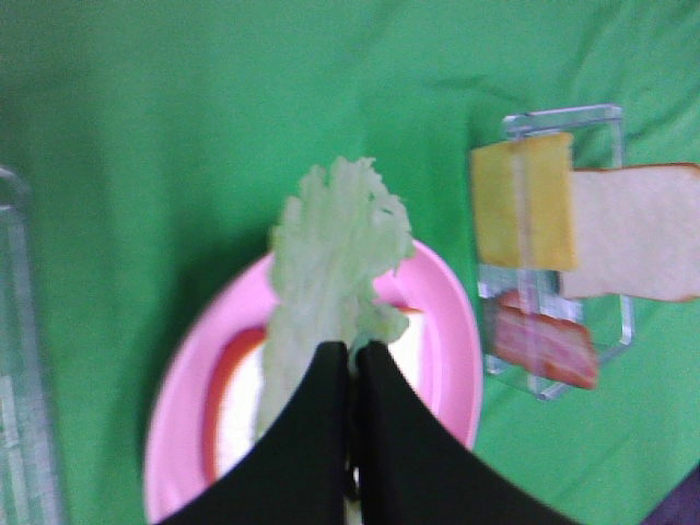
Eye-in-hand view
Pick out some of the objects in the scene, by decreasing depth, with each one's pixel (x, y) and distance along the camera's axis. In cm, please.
clear plastic tray: [596, 130]; 48.8 cm
white bread slice: [638, 228]; 40.2 cm
pink plate: [451, 385]; 35.5 cm
yellow cheese slice: [522, 199]; 35.0 cm
white bread slice: [235, 387]; 25.7 cm

